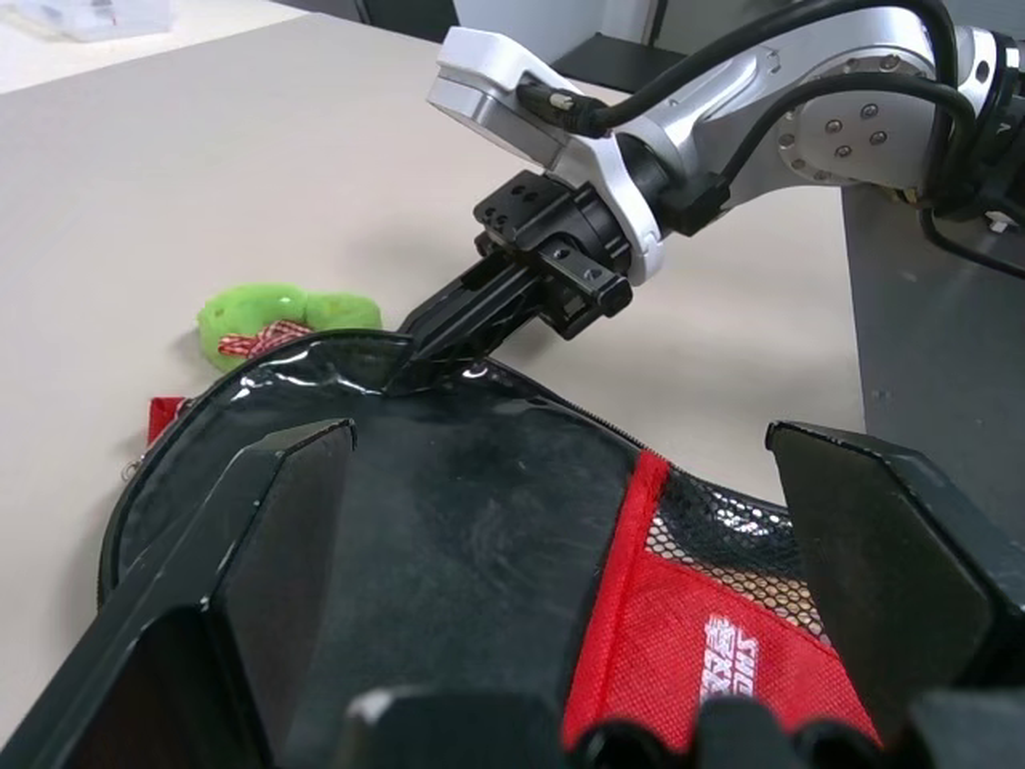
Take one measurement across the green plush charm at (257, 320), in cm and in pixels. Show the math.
True size ≈ 6.7 cm
Opposite edges: (200, 337), (353, 294)
Size in pixels = √((353 − 200)² + (337 − 294)²) = 159 px
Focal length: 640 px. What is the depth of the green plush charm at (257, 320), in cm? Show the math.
Depth = focal length × true size / size in pixels = 640 × 6.7 / 159 = 27.0 cm
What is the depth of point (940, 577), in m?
0.065
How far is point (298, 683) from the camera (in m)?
0.076
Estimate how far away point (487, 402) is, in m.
0.264
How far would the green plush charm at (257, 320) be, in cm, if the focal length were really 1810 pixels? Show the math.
Depth = focal length × true size / size in pixels = 1810 × 6.7 / 159 = 76.3 cm
